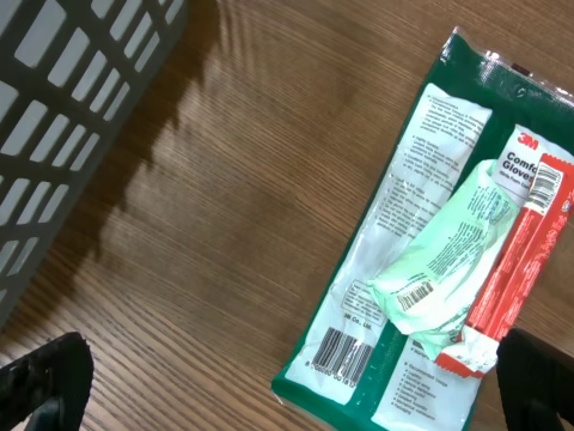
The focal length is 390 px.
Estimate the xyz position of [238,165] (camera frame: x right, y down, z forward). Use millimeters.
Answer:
(-36, -37, 291)

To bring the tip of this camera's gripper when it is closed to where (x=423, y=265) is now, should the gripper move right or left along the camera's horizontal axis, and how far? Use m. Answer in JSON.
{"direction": "right", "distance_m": 0.087}

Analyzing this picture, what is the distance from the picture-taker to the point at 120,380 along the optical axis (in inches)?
11.04

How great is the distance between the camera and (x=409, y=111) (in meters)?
0.294

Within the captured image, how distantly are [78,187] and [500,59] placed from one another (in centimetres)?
32.7

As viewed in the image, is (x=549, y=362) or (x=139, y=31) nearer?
(x=549, y=362)

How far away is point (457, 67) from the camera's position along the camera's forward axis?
289mm

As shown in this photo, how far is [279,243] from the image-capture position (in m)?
0.288

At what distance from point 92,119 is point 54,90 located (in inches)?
1.97

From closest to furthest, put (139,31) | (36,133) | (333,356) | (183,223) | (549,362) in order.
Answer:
(549,362) < (36,133) < (139,31) < (333,356) < (183,223)

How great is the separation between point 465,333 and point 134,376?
0.229 m

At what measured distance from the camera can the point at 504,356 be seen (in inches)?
3.38

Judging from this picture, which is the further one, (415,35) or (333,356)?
(415,35)

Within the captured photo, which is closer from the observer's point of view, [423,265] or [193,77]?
[423,265]

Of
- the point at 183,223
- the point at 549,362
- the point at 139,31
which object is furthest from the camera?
the point at 183,223

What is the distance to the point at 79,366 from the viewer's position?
85 mm

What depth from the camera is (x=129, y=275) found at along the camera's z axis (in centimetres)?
28.5

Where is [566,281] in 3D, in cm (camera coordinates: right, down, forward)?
(21.4, 5.1, 28.9)

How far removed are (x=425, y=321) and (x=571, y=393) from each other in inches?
7.29

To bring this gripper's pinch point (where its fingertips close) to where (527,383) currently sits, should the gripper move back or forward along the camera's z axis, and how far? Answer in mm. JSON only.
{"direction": "back", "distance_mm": 18}

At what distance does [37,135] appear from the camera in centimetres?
19.9

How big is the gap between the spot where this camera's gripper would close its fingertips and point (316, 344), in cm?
18.1

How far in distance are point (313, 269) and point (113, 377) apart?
0.539 feet

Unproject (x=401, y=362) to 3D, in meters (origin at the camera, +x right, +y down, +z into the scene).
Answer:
(0.081, 0.103, 0.271)

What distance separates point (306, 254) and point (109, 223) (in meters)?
0.146

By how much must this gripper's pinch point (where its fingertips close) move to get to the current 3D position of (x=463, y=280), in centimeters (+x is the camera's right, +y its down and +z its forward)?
(11.0, 0.7, 14.6)

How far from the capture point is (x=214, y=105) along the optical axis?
11.54 inches
